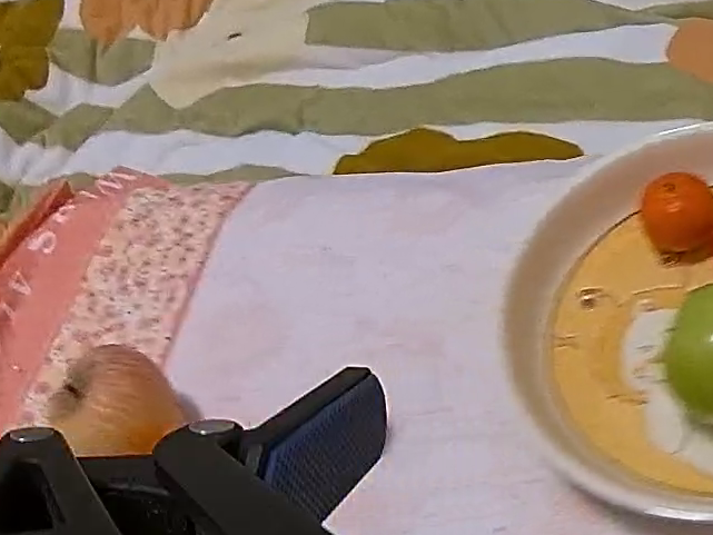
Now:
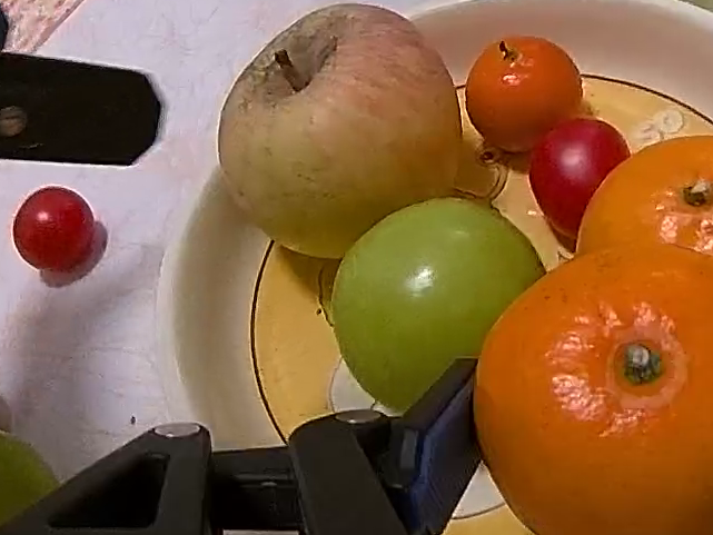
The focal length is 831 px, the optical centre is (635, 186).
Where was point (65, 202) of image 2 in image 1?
hidden
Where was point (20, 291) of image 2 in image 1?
hidden
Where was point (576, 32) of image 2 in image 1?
[688, 162]
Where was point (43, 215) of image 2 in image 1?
hidden
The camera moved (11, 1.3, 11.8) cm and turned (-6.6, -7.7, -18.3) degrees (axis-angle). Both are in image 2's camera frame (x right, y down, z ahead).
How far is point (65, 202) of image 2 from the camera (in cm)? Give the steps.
Same point in image 1: hidden, so can't triangulate
Depth ≈ 25.1 cm
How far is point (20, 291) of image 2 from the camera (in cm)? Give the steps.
Same point in image 1: hidden, so can't triangulate
Depth ≈ 25.4 cm
